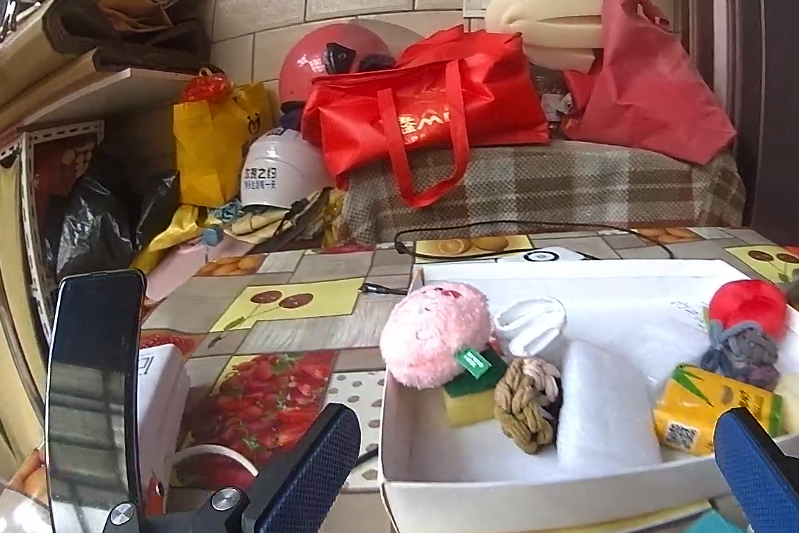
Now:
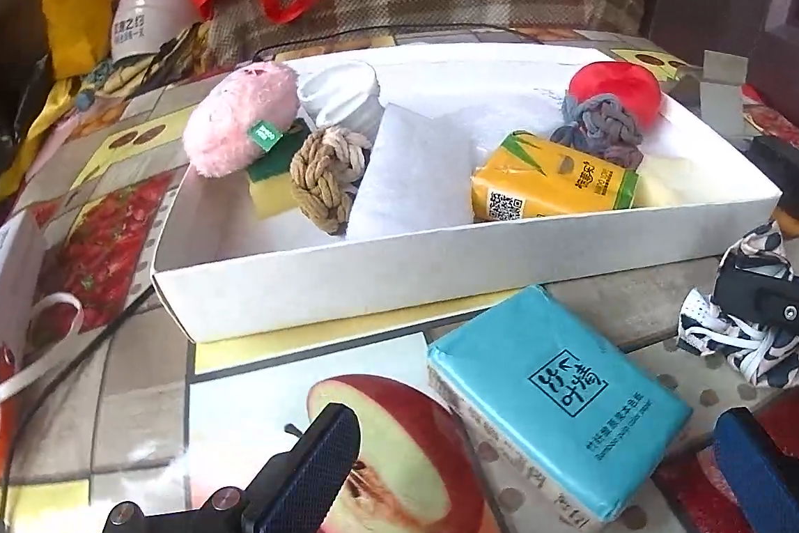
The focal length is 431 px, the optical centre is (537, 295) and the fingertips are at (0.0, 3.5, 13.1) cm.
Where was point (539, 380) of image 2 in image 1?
out of view
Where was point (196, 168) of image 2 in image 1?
[394, 375]
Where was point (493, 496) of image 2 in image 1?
out of view
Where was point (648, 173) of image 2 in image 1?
[788, 392]
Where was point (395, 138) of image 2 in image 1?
[588, 376]
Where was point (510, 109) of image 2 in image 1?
[665, 333]
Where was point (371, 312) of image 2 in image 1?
[575, 525]
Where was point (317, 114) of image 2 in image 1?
[509, 341]
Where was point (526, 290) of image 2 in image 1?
[708, 515]
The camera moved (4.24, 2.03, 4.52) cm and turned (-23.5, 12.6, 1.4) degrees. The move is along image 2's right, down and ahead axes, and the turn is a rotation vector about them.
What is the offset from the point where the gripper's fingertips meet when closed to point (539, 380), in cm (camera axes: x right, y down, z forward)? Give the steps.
Match in image 1: out of view, so can't triangulate
Depth ≈ 12.3 cm
Right of the camera = (x - centre x) * depth / focal length = (539 - 537) * 12.3 / 431 = 0.1 cm
Down from the camera = (y - centre y) * depth / focal length = (380 - 295) * 12.3 / 431 = 2.4 cm
Offset = (right, down, depth) - fingertips = (0.1, 2.4, 12.3) - (0.0, 3.5, 13.1) = (0.1, -1.1, -0.8) cm
Would closing now pinch that exact spot? maybe
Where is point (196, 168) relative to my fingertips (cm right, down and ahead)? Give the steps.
Match in image 1: (394, 375)
Lens distortion: too large to triangulate
Depth ≈ 15.4 cm
Right of the camera ≈ -16.6 cm
Down from the camera ≈ -6.2 cm
Offset = (right, down, depth) - fingertips = (-16.6, -6.2, 15.4) - (0.0, 3.5, 13.1) = (-16.6, -9.7, 2.3) cm
Would closing now pinch that exact spot? no
